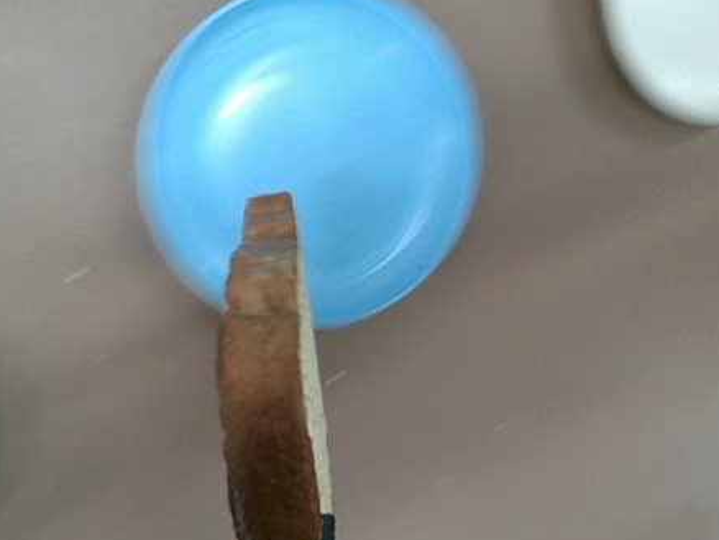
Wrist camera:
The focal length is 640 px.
**If I'm looking through this camera, how far away is the bread slice at (274, 401)? Give it in meters.**
Maybe 0.11 m.

**Pixel (619, 242): less than 1 m from camera? Reply YES or NO.**
YES.

**Is pixel (151, 107) located more distant from the camera compared to pixel (606, 53)? Reply YES or NO.**
NO.

